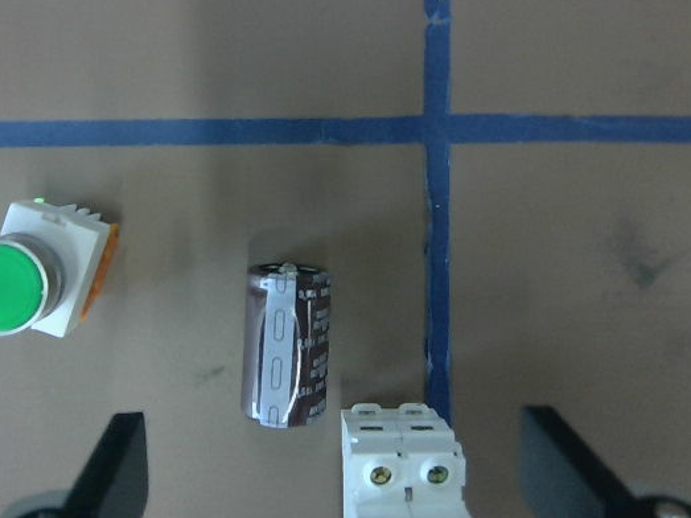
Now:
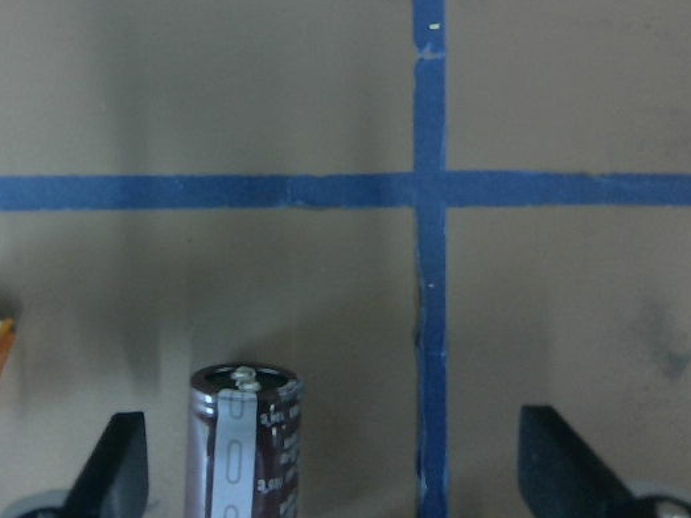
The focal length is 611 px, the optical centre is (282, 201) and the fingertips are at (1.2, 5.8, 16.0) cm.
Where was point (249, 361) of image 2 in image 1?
[291, 261]
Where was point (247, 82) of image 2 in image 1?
[292, 46]
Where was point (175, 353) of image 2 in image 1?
[236, 255]
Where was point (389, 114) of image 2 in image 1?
[404, 69]
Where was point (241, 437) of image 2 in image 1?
[284, 307]
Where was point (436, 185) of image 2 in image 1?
[442, 126]
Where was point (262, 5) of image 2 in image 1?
out of view
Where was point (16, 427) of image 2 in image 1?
[119, 307]
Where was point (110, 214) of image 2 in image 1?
[187, 149]
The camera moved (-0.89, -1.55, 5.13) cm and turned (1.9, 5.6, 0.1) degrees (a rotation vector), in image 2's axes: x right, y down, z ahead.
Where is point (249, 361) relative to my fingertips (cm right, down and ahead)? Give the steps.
In image 1: (291, 261)
Lens distortion: small
With the camera's turn undone = (291, 261) rotated by (-1.9, -5.6, -0.1) degrees = (231, 282)
Shift in y = 282 - 361 = -79 px
Pixels from centre = 282 - 201 = 81 px
Depth = (focal length · move down - pixels from centre · move ahead) / shift = (611 · (-1.55) - 81 · 5.13) / (-79) = (-947.05 - 415.53) / (-79) = -1362.58 / (-79) = 17.2 cm
Right of the camera = (x - centre x) · depth / focal length = (249 - 282) · 17.2 / 611 = -0.9 cm
Down from the camera = (y - centre y) · depth / focal length = (361 - 201) · 17.2 / 611 = 4.5 cm
Offset = (right, down, depth) - fingertips = (-0.9, 4.5, 17.2) - (1.2, 5.8, 16.0) = (-2.1, -1.3, 1.2) cm
If I closed now, would that point be between the fingertips? maybe
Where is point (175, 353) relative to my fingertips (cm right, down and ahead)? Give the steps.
In image 1: (236, 255)
Lens distortion: small
With the camera's turn undone = (236, 255) rotated by (-1.9, -5.6, -0.1) degrees = (175, 276)
Shift in y = 276 - 353 = -77 px
Pixels from centre = 276 - 201 = 75 px
Depth = (focal length · move down - pixels from centre · move ahead) / shift = (611 · (-1.55) - 75 · 5.13) / (-77) = (-947.05 - 384.75) / (-77) = -1331.8 / (-77) = 17.3 cm
Right of the camera = (x - centre x) · depth / focal length = (175 - 282) · 17.3 / 611 = -3.0 cm
Down from the camera = (y - centre y) · depth / focal length = (353 - 201) · 17.3 / 611 = 4.3 cm
Offset = (right, down, depth) - fingertips = (-3.0, 4.3, 17.3) - (1.2, 5.8, 16.0) = (-4.2, -1.5, 1.3) cm
If I closed now, would that point be between the fingertips? maybe
